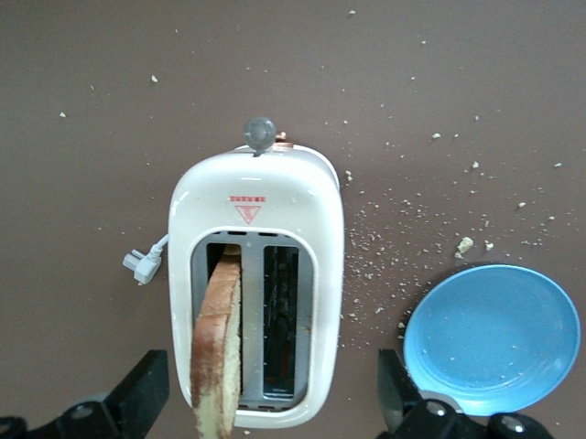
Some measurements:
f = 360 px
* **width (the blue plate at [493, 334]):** 19.4cm
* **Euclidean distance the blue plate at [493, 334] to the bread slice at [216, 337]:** 36.5cm
